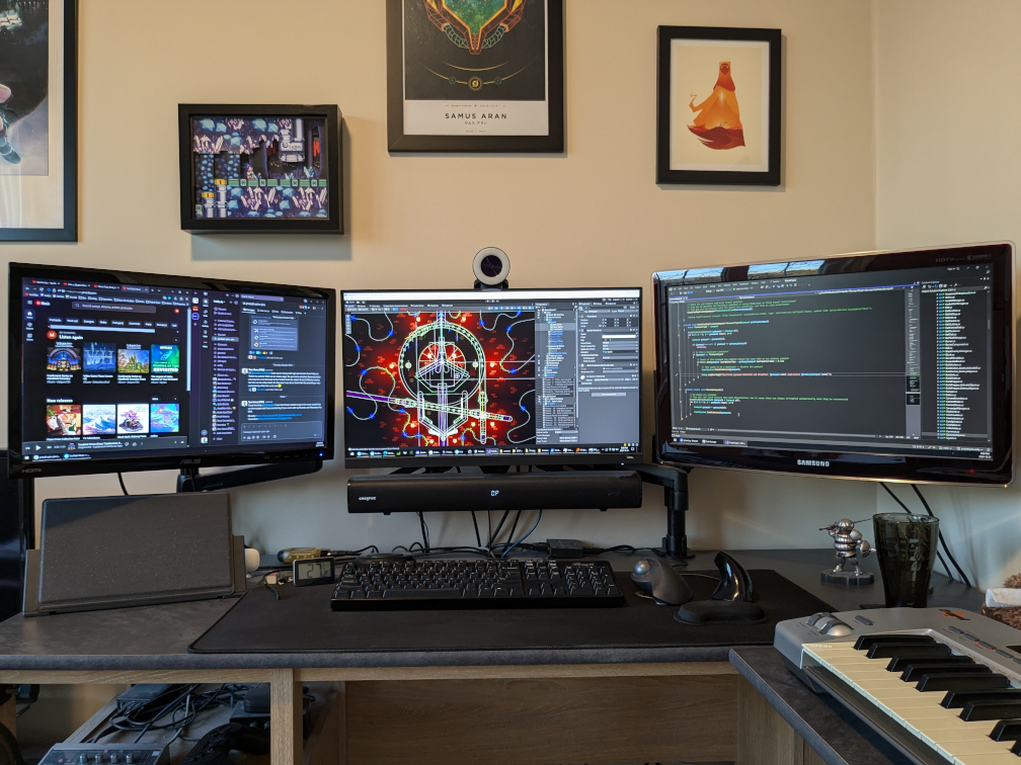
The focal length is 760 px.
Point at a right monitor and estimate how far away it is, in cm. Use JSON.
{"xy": [841, 365], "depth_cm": 126.2}
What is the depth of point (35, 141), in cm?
152.8
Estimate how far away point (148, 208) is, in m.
1.546
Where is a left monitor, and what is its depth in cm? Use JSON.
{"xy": [166, 370], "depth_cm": 124.3}
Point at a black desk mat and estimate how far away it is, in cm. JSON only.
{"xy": [489, 626], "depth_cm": 106.0}
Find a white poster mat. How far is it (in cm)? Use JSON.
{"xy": [699, 87], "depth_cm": 157.8}
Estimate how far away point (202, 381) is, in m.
1.273
